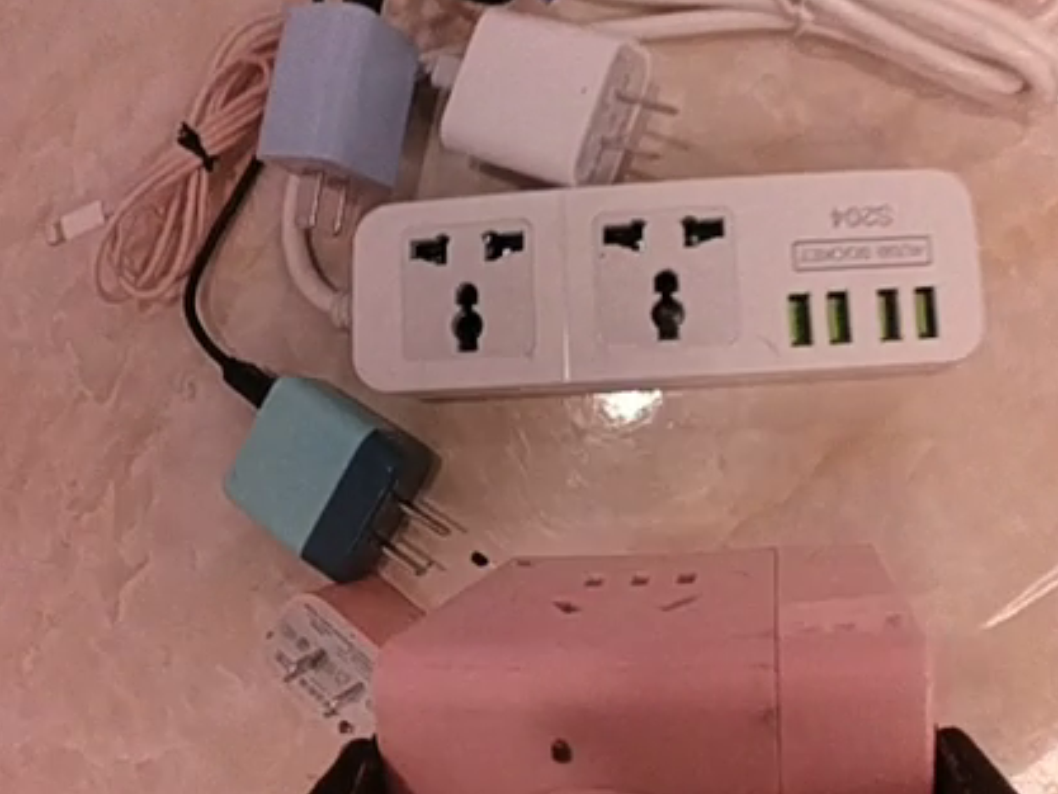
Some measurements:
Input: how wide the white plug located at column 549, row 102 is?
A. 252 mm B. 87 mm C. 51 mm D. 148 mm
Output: C
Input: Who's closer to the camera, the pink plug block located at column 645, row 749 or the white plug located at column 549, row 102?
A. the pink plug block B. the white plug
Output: A
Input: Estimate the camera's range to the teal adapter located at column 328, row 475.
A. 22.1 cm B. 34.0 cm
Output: A
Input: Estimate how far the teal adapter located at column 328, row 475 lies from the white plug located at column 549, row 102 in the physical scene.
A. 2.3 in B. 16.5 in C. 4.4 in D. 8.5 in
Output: C
